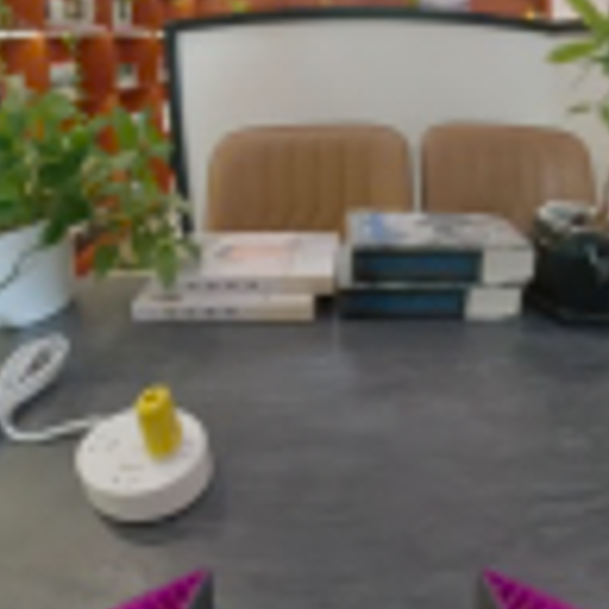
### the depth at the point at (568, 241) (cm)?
55.2 centimetres

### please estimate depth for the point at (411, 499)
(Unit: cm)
36.4 centimetres

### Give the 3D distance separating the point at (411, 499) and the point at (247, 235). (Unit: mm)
465 millimetres

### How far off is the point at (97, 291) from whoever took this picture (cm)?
73.3 centimetres

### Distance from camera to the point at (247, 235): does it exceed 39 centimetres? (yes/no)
yes

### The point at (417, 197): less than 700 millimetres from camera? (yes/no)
no

